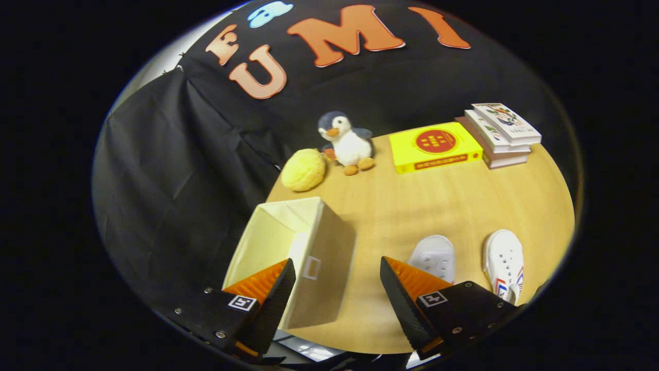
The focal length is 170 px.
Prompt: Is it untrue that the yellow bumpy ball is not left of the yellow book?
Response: yes

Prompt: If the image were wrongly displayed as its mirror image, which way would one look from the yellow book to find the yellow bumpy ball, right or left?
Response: right

